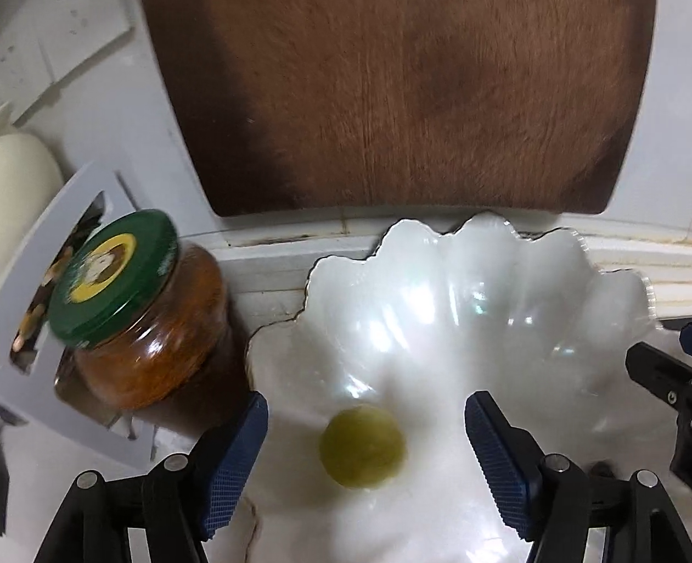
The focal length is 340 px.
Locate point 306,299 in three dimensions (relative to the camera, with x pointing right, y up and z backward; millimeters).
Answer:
(-24, -11, -203)

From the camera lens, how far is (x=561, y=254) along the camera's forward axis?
0.680 feet

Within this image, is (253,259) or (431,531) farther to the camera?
(253,259)

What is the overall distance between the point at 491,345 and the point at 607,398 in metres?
0.099

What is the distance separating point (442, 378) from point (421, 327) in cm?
3.9

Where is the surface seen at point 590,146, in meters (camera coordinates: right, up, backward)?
(0.138, 0.081, -0.145)

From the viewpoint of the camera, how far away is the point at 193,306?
0.487 ft

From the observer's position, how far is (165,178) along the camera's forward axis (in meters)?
0.231

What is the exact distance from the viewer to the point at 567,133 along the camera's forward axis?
14.4cm

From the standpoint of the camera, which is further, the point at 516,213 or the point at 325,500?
the point at 516,213

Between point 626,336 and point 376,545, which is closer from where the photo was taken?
point 376,545

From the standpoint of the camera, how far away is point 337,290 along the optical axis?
0.210 m

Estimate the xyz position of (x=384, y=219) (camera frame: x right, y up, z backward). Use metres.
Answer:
(0.029, 0.047, -0.250)

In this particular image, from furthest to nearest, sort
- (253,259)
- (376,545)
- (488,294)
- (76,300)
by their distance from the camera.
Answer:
(253,259) > (488,294) > (376,545) > (76,300)

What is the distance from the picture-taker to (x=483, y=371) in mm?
213

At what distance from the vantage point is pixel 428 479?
17.3cm

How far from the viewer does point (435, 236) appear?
228 mm

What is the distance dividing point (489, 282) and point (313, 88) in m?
0.177

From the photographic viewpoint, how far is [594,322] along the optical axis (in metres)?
0.195

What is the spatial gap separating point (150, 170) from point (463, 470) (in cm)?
30.9

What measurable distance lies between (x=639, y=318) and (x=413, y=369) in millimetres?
169

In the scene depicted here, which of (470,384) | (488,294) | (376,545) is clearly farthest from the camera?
(488,294)

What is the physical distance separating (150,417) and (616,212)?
364 mm
